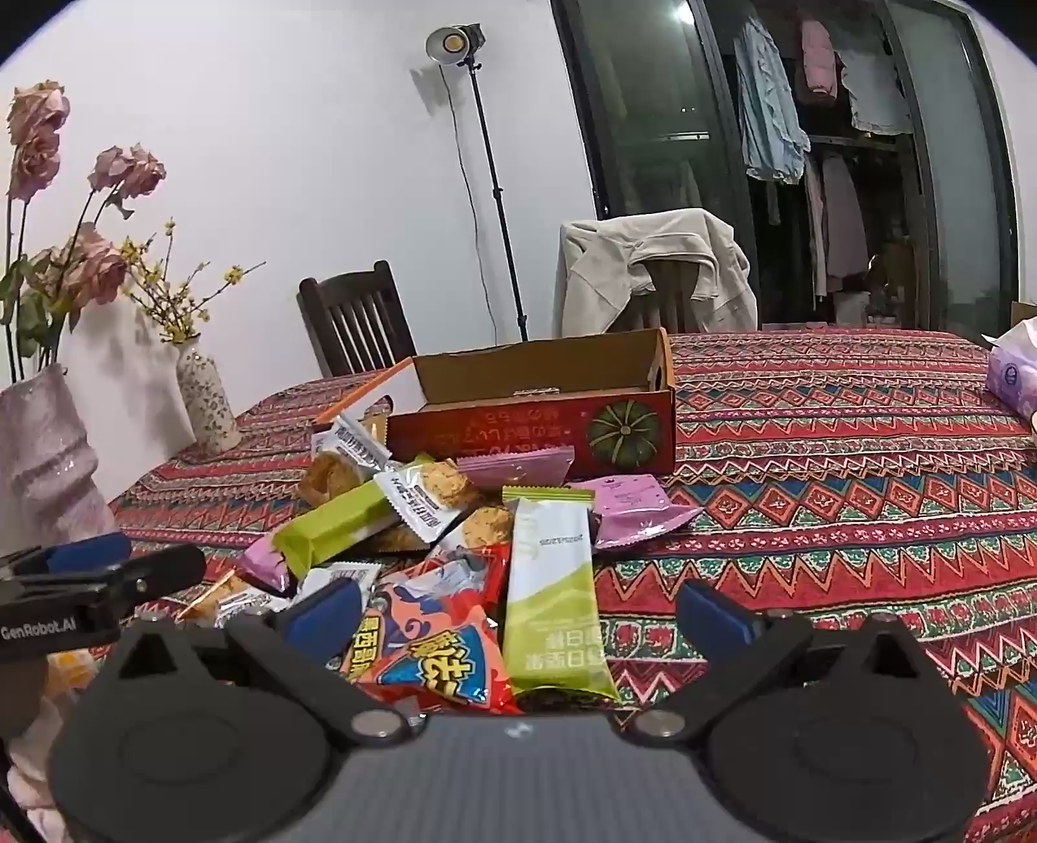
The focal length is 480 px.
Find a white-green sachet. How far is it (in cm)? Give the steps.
Location: (551, 597)
Endpoints: (506, 600), (595, 589)
Size in the image = √((595 - 506)² + (600 - 589)²) = 90 px
Physical size ≈ 4.5 cm
Distance = focal length × physical size / size in the image = 480 × 4.5 / 90 = 24.0 cm
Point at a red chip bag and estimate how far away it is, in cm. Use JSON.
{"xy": [441, 642], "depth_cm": 20.8}
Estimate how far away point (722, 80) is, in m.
1.461
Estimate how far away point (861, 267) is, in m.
2.604
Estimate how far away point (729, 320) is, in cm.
120.2
